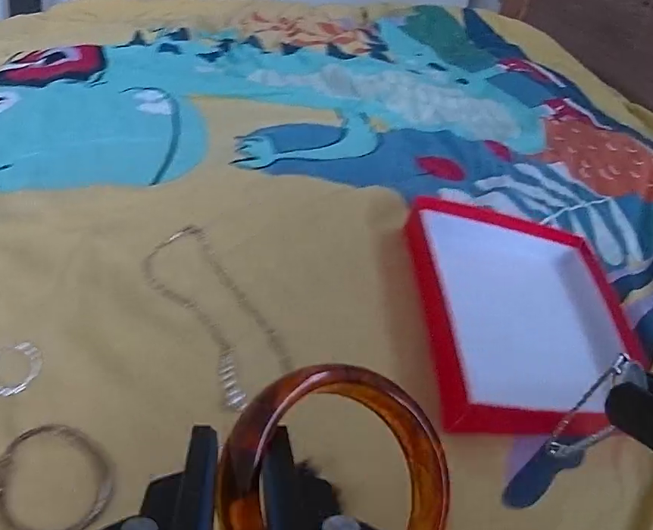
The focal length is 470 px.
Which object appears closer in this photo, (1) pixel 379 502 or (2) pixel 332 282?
(1) pixel 379 502

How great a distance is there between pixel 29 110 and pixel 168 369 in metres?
0.435

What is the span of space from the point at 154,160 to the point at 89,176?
69 mm

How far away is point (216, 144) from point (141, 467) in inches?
13.78

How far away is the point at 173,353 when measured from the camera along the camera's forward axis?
0.933 ft

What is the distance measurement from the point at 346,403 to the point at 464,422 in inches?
3.06

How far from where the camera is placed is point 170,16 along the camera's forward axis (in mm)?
864

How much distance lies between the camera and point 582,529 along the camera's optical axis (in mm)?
249

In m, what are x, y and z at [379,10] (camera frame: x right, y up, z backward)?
(0.166, 0.669, -1.097)

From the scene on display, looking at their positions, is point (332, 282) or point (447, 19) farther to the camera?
point (447, 19)

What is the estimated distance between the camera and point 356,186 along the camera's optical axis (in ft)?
1.521

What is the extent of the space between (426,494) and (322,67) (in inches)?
28.26

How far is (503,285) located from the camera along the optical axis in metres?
0.407

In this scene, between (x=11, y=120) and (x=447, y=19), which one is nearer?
(x=11, y=120)

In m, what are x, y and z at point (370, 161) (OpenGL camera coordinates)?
(0.051, 0.115, -0.511)

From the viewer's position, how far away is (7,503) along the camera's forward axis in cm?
18.3

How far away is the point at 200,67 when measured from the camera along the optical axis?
644 mm

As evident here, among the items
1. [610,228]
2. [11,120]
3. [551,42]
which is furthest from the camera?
[551,42]

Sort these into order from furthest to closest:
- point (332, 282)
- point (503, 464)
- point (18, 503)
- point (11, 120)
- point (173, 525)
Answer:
point (11, 120)
point (332, 282)
point (503, 464)
point (18, 503)
point (173, 525)

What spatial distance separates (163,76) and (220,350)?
474mm

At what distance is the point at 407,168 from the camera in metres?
0.520

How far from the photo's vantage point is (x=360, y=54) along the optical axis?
827mm

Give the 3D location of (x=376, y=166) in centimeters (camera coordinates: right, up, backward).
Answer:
(5.7, 10.8, -50.5)
